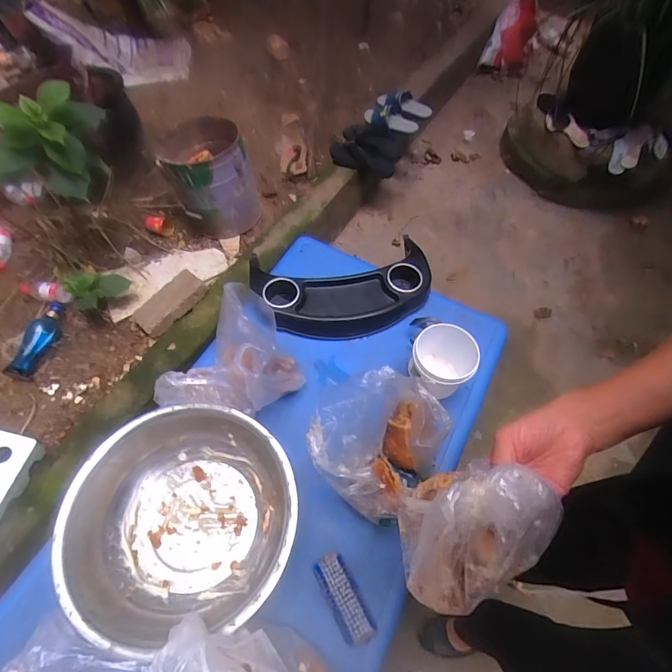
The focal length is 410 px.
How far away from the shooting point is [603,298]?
4.871 feet

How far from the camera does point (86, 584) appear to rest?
0.601m

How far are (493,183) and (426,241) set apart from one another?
0.310 meters

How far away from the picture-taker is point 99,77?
136.2 cm

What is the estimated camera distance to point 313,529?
2.426 ft

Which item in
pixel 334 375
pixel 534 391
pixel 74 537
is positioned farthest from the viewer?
pixel 534 391

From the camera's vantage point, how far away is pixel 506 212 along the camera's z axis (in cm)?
155.4

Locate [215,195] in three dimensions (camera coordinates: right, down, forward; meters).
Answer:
(-0.382, -0.447, 1.294)

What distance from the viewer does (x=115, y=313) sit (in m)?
1.271

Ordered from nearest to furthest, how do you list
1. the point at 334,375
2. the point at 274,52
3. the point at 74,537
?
the point at 74,537 < the point at 334,375 < the point at 274,52

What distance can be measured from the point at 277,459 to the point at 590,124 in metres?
1.566

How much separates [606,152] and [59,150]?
1715mm

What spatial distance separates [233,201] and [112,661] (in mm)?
1189

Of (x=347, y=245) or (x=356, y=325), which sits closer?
(x=356, y=325)

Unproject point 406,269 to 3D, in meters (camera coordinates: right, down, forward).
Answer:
(0.167, -0.156, 0.955)

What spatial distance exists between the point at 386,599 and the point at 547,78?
1.597m

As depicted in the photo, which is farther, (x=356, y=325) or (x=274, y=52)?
(x=274, y=52)

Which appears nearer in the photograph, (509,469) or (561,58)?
(509,469)

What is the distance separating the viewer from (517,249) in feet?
5.027

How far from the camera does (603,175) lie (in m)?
1.477

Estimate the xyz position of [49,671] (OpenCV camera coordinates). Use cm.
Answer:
(-36.5, 42.7, 51.8)

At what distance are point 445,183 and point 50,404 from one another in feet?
4.764

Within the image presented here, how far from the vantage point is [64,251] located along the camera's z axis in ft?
4.449
